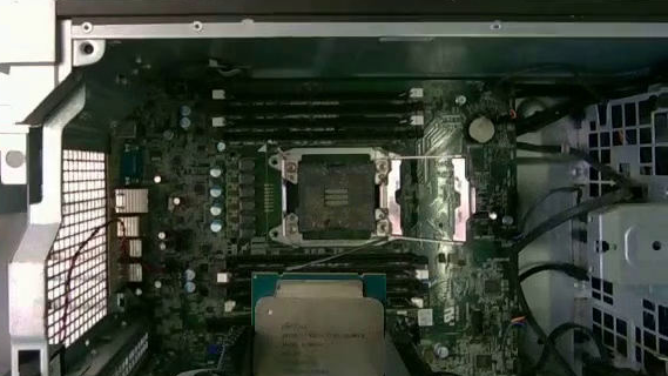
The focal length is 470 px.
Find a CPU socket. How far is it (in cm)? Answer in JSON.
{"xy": [341, 190], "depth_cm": 36.0}
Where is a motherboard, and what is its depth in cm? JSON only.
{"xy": [249, 176], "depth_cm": 35.6}
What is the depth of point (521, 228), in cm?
35.9
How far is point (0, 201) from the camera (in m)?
0.341
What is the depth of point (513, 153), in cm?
36.7
